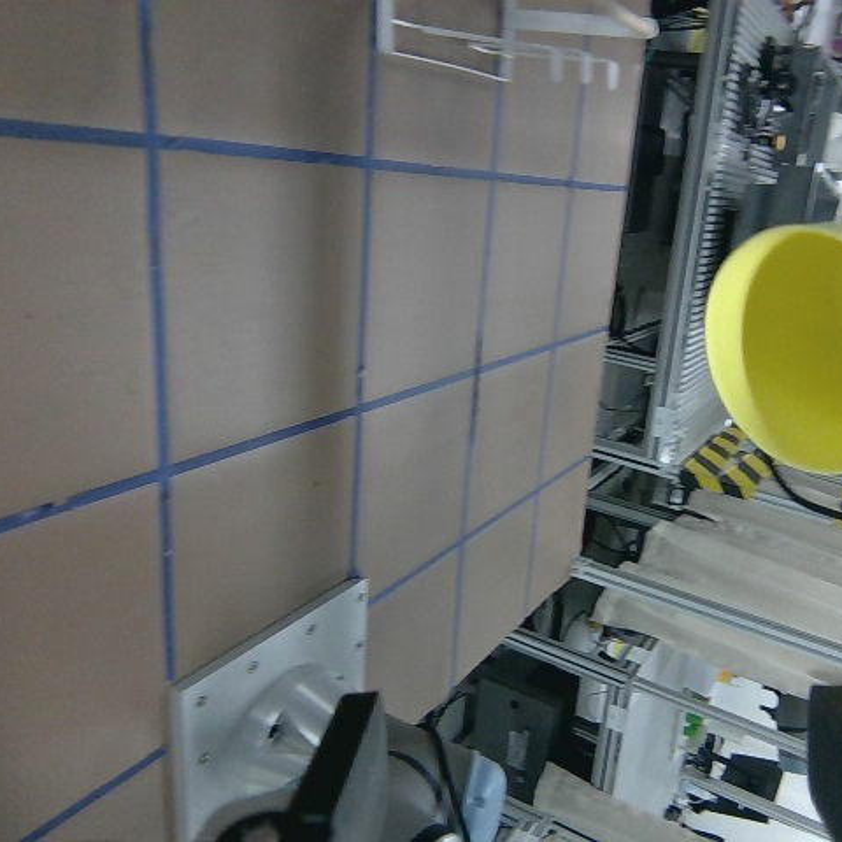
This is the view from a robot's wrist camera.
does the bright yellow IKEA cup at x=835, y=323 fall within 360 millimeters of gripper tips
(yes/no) yes
